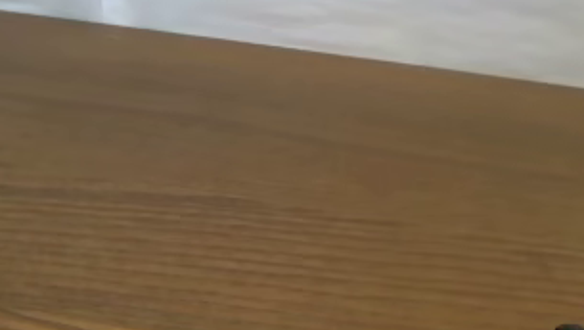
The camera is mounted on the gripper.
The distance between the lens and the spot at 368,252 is 15.3 inches.
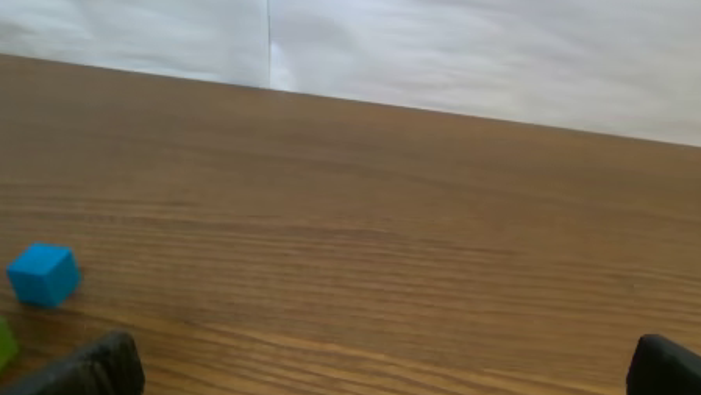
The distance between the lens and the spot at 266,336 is 12.6 inches.
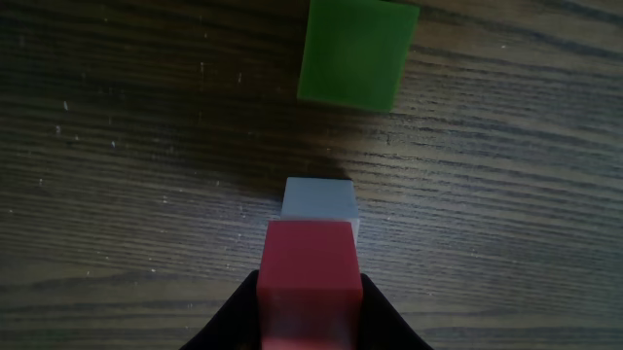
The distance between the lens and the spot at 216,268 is 5.8 inches.
